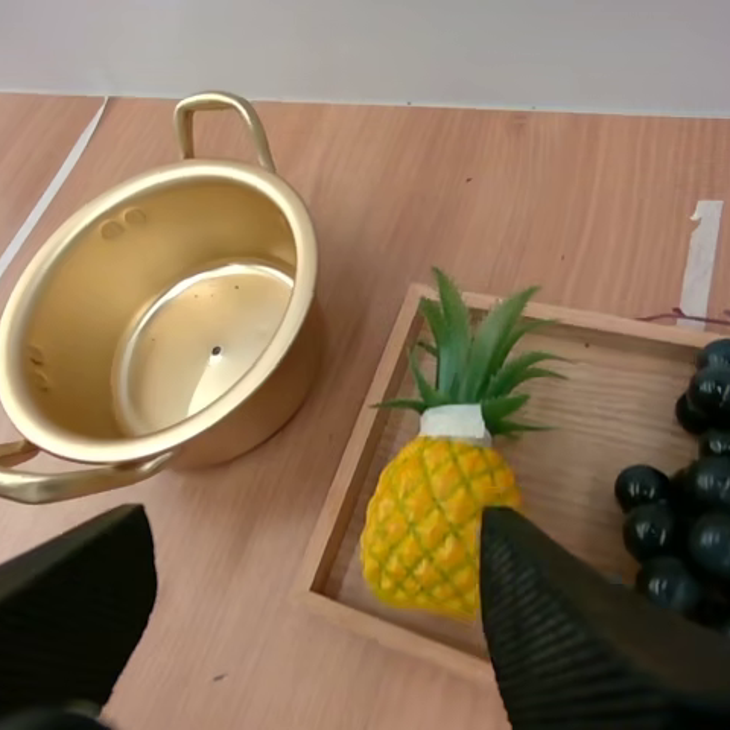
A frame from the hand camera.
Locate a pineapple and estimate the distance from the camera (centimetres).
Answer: x=432, y=519, 20 cm
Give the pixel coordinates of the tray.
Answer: x=592, y=441
